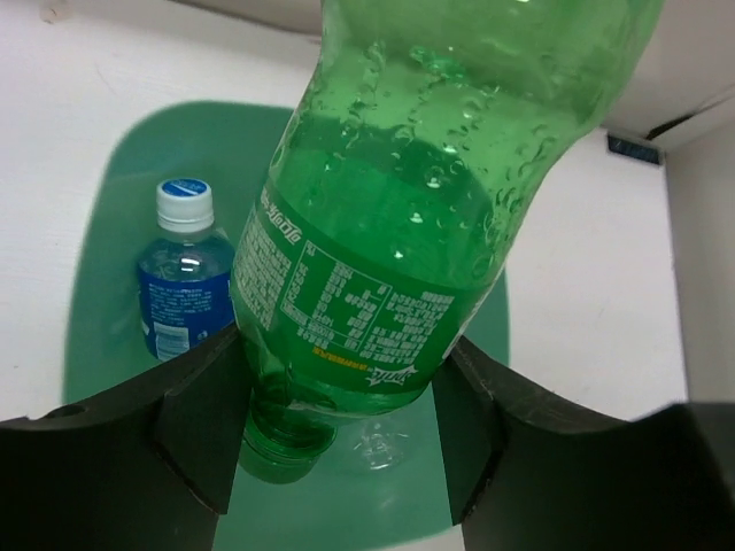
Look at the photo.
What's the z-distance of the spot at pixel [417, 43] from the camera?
About 0.084 m.
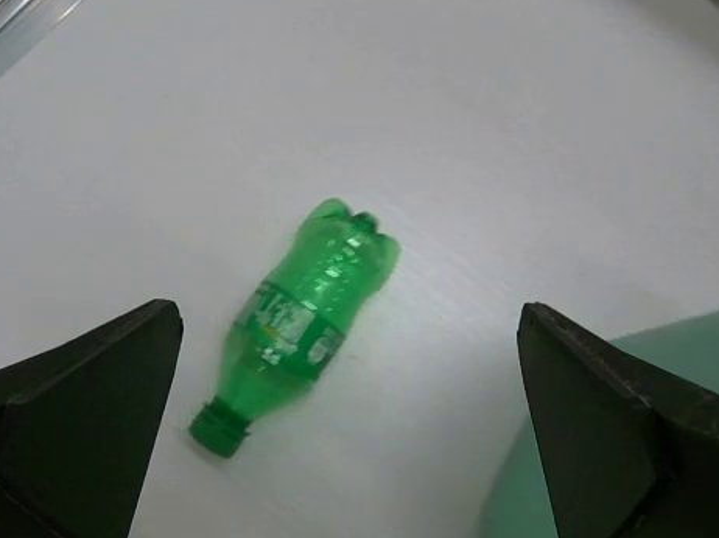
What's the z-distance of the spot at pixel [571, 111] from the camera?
About 0.445 m.
